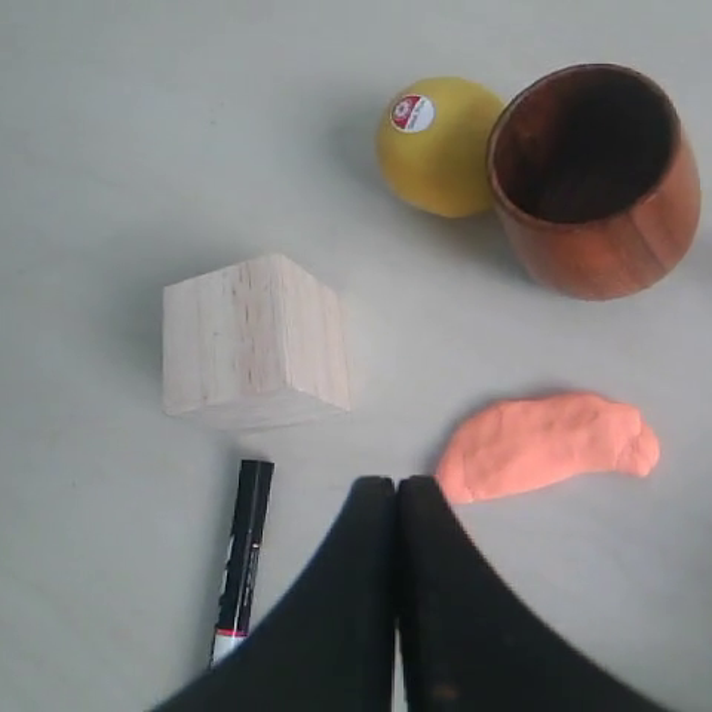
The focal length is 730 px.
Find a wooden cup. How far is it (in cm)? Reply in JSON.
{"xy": [591, 162], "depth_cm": 29.8}
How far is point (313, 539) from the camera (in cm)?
33.1
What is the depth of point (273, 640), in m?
0.072
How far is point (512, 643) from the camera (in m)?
0.072
